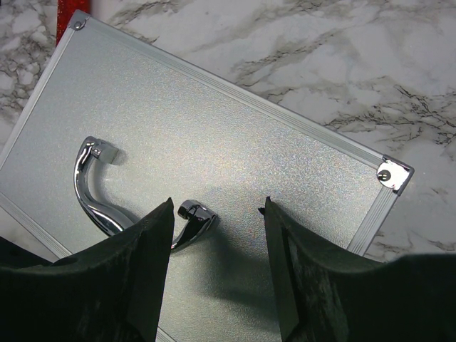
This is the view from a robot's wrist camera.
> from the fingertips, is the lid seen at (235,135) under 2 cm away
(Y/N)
N
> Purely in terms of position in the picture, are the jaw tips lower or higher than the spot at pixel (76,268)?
higher
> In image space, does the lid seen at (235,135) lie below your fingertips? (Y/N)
N
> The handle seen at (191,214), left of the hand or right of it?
left
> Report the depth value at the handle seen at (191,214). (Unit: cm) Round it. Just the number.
15
